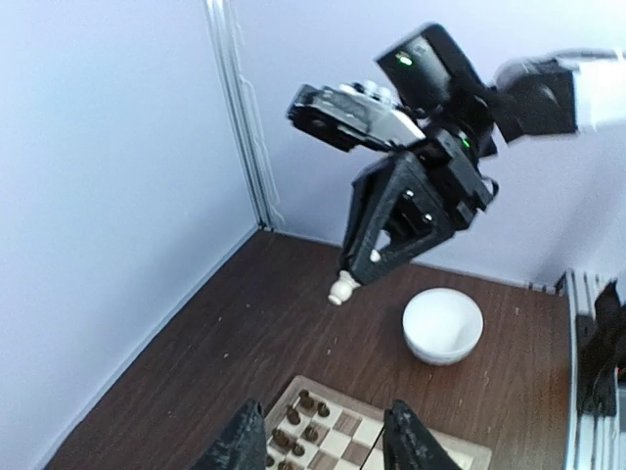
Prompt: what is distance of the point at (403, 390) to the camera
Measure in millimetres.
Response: 429 millimetres, roughly.

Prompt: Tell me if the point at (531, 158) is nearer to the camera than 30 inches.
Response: yes

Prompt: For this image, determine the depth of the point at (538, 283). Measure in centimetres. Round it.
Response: Somewhere near 59 centimetres.

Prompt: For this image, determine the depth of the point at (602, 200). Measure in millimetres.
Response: Around 437 millimetres.

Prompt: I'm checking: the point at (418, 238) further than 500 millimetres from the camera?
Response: no

